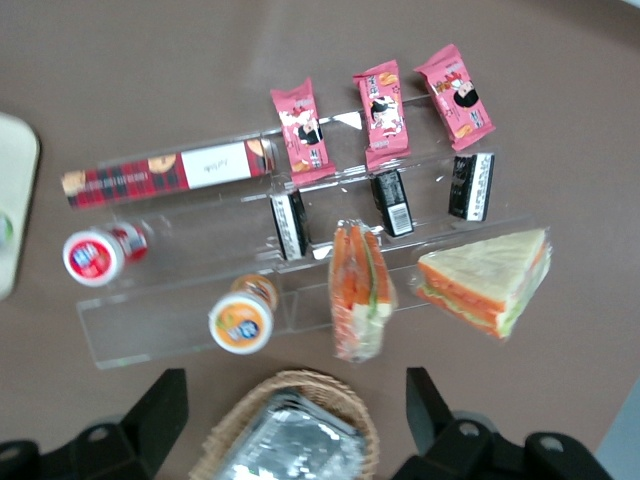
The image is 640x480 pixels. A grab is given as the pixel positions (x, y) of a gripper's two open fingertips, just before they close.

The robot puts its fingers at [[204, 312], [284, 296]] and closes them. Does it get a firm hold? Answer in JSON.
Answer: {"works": true}

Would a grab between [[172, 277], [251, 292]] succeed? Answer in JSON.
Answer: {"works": false, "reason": "finger_hits_object"}

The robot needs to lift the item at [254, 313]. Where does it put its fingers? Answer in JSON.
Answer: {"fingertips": [[210, 295], [282, 330]]}

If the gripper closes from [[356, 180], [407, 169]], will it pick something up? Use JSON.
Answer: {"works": true}

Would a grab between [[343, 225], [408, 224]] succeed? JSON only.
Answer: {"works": false, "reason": "blocked"}

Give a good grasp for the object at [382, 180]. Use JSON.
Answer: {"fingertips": [[359, 199], [413, 186]]}

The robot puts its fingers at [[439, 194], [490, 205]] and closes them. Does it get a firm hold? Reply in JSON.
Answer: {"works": true}

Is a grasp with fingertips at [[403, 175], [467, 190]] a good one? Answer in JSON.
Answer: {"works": false, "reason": "finger_hits_object"}

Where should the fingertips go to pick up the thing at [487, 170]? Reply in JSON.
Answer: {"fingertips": [[436, 175], [498, 193]]}

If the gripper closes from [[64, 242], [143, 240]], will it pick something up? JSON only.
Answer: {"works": true}

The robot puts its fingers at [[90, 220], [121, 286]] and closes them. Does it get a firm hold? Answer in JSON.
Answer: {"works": true}

